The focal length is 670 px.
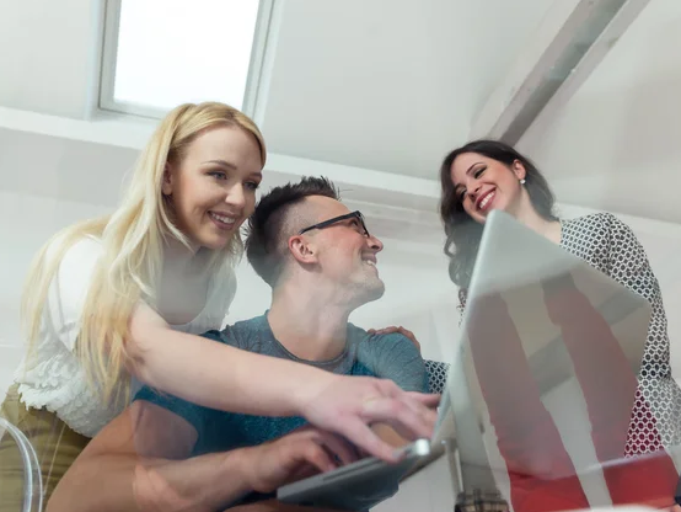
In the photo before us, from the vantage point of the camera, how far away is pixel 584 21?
0.94 meters

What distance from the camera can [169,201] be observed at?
60cm

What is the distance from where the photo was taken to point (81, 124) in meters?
0.77

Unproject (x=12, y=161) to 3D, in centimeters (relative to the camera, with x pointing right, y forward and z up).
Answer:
(-35, 73, 10)

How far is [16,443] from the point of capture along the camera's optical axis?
592mm

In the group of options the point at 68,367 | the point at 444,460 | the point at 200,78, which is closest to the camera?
the point at 444,460

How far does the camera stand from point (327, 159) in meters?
0.78

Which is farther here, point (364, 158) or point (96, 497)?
point (364, 158)

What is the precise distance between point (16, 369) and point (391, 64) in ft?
2.01

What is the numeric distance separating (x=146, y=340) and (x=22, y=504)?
174 mm

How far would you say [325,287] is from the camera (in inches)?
22.2

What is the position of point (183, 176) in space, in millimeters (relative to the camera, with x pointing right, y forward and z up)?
(-140, 600, 71)

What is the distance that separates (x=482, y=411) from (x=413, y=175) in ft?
1.14

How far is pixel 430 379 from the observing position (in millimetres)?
540

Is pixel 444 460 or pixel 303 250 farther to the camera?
pixel 303 250

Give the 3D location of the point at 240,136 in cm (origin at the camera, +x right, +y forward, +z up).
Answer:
(-10, 64, 11)

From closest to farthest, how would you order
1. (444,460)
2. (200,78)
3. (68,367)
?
(444,460) < (68,367) < (200,78)

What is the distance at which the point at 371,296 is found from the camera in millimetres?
588

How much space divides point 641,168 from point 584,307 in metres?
0.37

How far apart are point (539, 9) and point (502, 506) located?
25.9 inches

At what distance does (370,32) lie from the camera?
0.92 metres

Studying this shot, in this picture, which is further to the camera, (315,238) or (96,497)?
(315,238)

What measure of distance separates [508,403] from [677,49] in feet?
2.11
